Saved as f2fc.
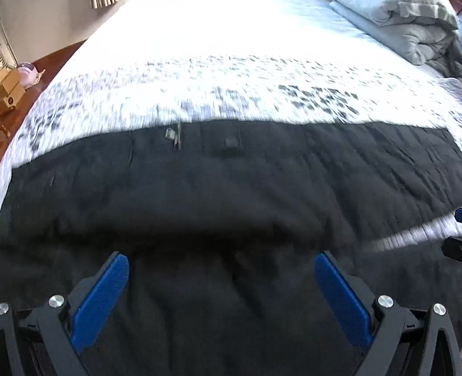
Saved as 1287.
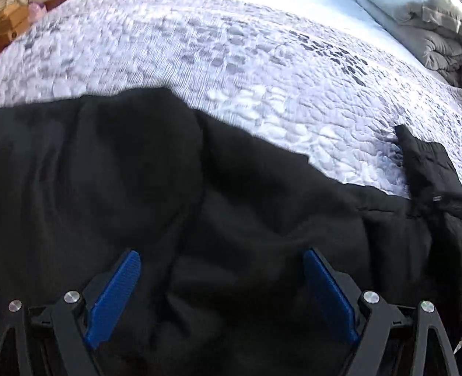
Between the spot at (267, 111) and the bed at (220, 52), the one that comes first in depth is the spot at (267, 111).
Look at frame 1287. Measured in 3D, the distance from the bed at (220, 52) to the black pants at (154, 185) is 8.9 inches.
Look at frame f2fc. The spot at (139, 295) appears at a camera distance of 7.1 inches.
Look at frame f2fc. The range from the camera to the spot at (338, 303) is 3.2 inches.
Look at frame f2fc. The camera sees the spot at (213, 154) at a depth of 10.6 inches.
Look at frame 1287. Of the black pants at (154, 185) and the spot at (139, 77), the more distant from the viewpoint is the spot at (139, 77).
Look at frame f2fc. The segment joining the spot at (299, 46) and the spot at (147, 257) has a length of 24.5 inches.
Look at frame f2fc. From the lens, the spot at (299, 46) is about 20.5 inches away.
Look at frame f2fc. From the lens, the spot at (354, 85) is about 16.8 inches away.
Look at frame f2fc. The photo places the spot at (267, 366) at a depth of 6.1 inches.
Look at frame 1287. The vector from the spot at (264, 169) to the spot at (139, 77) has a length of 7.2 inches.
